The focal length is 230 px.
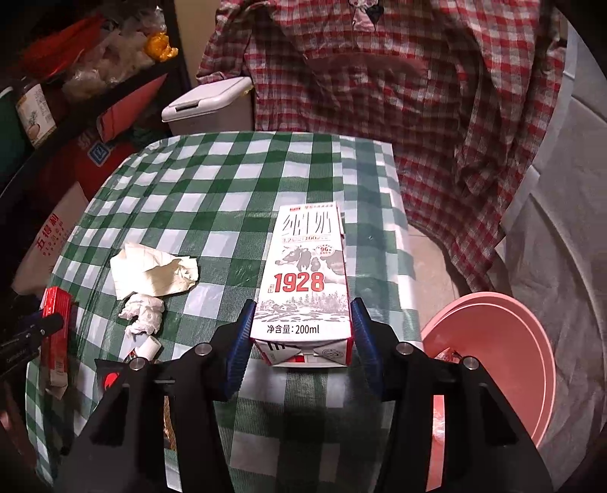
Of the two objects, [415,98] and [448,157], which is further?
[448,157]

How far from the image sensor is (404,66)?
0.331 metres

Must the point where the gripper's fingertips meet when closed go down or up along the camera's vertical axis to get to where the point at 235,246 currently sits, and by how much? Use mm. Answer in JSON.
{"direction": "up", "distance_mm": 38}

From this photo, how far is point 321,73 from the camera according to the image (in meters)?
0.462

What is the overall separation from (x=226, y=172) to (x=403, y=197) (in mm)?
484

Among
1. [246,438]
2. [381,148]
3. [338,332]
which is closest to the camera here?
[338,332]

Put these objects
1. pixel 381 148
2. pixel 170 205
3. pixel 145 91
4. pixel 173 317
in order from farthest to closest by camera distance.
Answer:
pixel 145 91 → pixel 381 148 → pixel 170 205 → pixel 173 317

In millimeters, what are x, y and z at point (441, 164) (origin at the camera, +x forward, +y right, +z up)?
(451, 323, 197)

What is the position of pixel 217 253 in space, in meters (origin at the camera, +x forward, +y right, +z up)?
(0.207, -0.080, -0.004)

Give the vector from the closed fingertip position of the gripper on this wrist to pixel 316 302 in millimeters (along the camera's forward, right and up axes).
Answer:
(-21, 5, 11)

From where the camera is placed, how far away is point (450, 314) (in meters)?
0.207

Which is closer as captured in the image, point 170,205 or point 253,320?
point 253,320

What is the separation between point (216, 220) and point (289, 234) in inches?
4.63

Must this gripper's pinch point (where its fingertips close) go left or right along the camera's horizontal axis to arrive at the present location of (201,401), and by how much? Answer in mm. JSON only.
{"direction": "left", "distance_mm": 31}

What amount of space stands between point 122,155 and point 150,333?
0.555m

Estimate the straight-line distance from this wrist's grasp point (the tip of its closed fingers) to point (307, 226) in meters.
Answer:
0.057

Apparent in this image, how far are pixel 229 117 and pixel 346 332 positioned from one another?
56.4 centimetres

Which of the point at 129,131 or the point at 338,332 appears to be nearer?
the point at 338,332

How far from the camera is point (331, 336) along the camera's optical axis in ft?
0.309

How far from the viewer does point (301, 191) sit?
0.823ft

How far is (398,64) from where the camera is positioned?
0.336m

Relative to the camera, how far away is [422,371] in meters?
0.062

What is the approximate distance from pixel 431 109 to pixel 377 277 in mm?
408

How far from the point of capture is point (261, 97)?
21.61 inches

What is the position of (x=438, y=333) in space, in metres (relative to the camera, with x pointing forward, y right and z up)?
(0.253, 0.176, -0.111)

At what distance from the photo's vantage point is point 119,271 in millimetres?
173

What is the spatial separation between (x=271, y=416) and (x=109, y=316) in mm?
182
